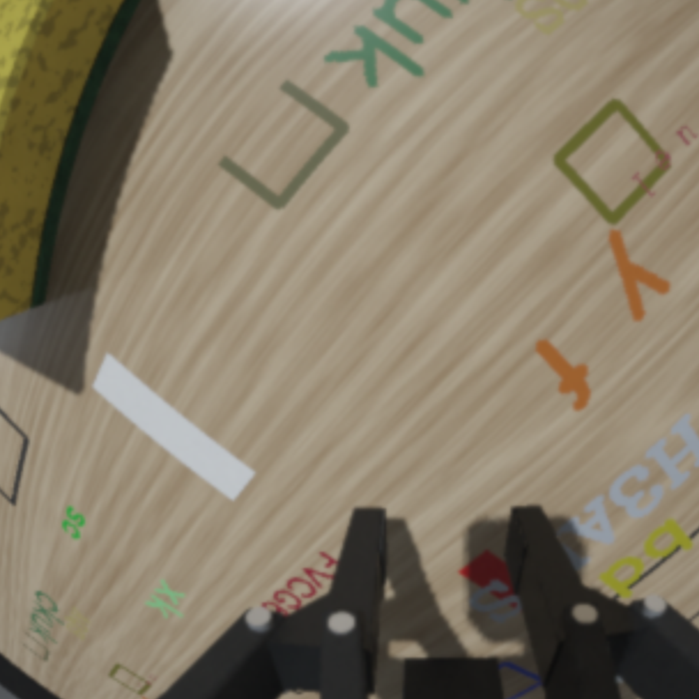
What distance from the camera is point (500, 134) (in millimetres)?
90

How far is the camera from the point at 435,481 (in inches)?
4.57

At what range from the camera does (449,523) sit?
0.392 feet

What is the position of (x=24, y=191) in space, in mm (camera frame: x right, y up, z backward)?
(-83, 43, -89)

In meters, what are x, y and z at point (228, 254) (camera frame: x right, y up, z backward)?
(-0.030, 0.024, -0.106)

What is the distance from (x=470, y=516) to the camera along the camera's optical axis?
0.387 ft

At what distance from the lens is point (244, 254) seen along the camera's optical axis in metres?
0.106

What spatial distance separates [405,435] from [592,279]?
62 mm

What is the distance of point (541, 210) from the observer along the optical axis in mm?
93

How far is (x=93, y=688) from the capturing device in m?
0.190

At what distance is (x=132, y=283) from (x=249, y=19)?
74 millimetres

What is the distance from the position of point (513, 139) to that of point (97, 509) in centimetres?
17.1

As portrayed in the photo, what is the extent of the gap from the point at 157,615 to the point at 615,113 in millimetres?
230

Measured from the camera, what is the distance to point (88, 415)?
0.411ft
